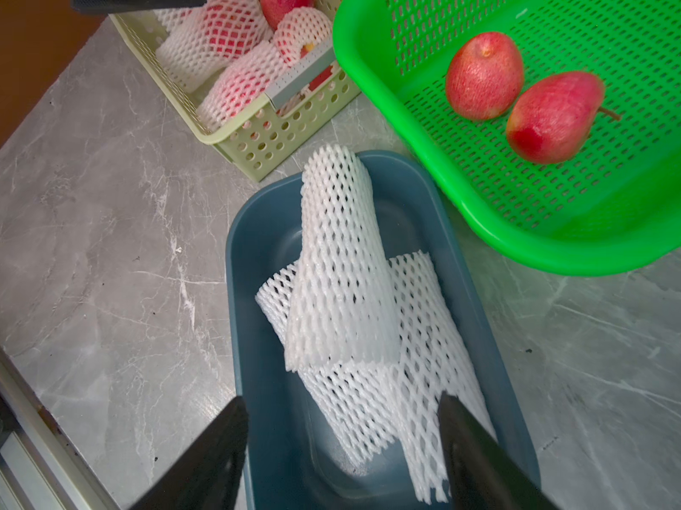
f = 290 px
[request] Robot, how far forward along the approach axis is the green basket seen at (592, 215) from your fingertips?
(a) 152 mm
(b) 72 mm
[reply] (a)
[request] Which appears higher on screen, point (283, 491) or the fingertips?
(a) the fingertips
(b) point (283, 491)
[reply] (a)
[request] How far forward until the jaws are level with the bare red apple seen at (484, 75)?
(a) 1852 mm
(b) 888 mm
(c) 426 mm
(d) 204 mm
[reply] (d)
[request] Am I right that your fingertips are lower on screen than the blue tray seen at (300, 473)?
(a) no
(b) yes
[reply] (a)
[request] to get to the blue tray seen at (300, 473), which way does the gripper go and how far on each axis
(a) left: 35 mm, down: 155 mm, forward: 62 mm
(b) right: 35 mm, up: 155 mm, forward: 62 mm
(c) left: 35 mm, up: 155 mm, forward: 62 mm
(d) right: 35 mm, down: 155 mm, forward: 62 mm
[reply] (a)
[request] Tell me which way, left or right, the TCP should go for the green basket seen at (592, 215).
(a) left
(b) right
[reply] (b)
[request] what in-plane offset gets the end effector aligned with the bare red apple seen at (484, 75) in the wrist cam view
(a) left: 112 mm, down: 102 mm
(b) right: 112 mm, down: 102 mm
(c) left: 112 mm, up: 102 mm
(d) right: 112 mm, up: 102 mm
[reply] (d)
